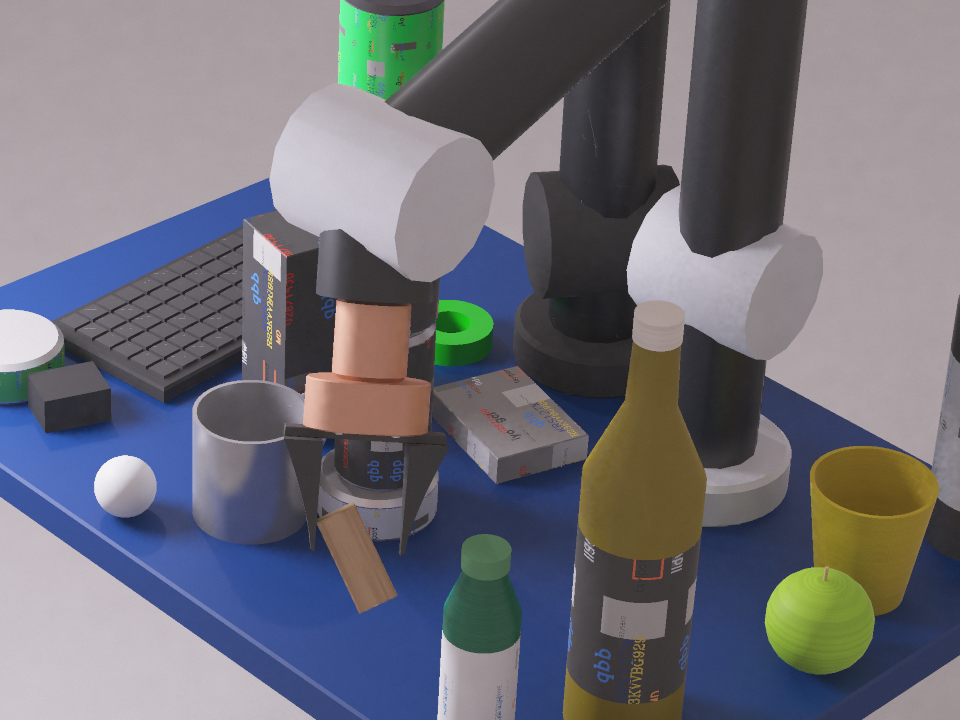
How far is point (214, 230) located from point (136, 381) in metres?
0.247

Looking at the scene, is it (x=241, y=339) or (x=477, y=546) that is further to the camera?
(x=241, y=339)

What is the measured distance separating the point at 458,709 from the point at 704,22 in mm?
471

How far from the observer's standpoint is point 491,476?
2.159 m

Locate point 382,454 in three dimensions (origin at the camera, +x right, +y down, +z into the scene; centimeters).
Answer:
(-6.6, 6.4, 205.7)

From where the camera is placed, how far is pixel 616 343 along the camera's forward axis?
226.0 cm

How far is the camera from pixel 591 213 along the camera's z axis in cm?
220.1

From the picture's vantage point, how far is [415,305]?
78.85 inches

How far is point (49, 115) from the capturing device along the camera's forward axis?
3.898 meters

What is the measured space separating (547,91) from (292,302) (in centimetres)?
36.0

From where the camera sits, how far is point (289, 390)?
82.44 inches

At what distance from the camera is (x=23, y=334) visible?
2229 millimetres

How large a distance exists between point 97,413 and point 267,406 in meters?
0.154

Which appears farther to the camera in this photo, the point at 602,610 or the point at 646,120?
the point at 646,120

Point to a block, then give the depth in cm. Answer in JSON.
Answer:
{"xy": [69, 397], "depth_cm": 217.5}

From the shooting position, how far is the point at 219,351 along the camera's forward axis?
226.2 centimetres

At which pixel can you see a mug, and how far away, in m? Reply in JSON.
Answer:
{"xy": [246, 462], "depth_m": 2.043}

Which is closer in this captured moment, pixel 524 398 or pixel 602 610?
pixel 602 610

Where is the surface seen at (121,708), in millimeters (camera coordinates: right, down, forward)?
(-341, 331, 2881)
